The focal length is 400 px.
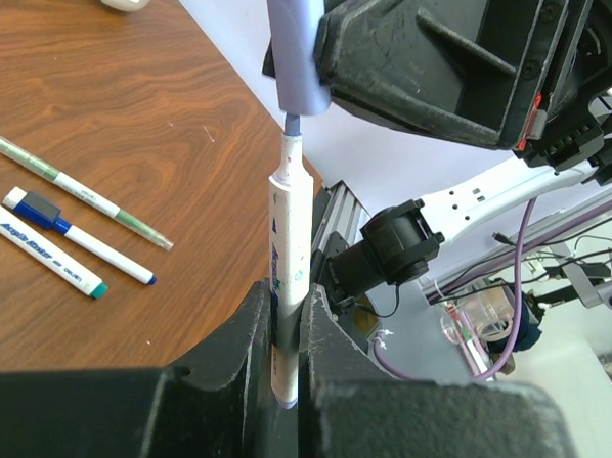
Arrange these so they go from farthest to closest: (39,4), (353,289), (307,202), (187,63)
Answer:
(187,63), (353,289), (39,4), (307,202)

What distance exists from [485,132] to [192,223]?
315mm

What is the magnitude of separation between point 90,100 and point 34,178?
119 mm

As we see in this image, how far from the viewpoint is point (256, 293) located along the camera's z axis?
12.4cm

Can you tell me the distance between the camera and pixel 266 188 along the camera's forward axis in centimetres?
54.7

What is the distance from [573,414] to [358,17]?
2.790 m

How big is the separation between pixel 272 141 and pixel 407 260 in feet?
1.025

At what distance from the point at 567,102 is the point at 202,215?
1.051 feet

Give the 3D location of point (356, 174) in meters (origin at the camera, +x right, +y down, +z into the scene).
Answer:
(0.100, -0.108, 0.789)

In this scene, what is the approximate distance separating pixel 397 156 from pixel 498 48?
643 mm

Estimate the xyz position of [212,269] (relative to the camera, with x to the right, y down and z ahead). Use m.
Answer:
(-0.088, 0.038, 0.378)

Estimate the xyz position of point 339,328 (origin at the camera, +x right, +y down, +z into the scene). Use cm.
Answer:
(0.9, 2.6, 10.3)

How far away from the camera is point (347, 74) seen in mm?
87

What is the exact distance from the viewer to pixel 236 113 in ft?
1.959

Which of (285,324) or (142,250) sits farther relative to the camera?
(142,250)

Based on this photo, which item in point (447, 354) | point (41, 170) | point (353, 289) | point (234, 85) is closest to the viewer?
point (41, 170)

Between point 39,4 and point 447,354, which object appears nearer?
point 39,4

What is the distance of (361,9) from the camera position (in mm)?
85

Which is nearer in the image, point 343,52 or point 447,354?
point 343,52

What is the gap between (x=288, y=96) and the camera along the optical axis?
0.292ft

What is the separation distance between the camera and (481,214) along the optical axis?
0.452 m

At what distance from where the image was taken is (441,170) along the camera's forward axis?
2.469 ft

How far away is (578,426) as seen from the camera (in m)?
2.124
